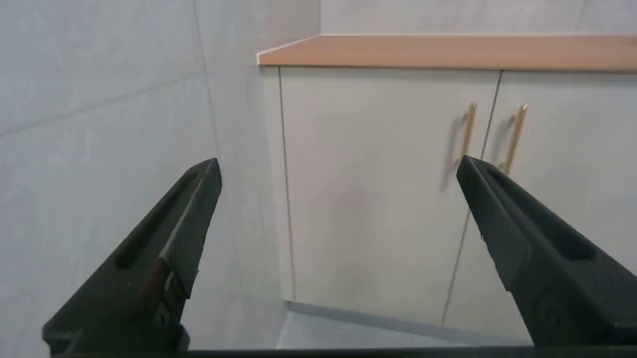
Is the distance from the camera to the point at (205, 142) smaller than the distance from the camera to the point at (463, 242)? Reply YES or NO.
YES
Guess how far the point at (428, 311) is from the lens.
85.4 centimetres
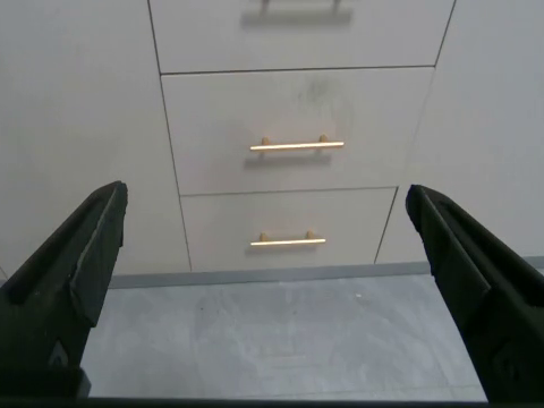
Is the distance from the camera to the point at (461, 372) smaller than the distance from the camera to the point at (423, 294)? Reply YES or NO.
YES
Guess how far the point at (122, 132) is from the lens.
59.4 centimetres
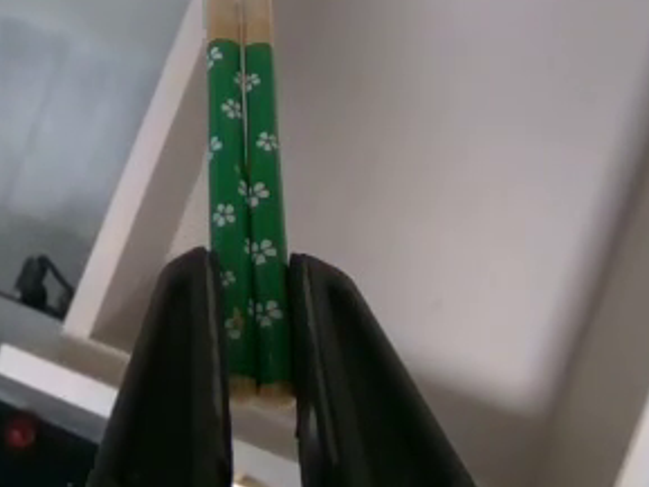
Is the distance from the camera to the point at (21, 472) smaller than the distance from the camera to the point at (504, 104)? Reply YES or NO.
NO
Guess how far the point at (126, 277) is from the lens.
47.9 centimetres
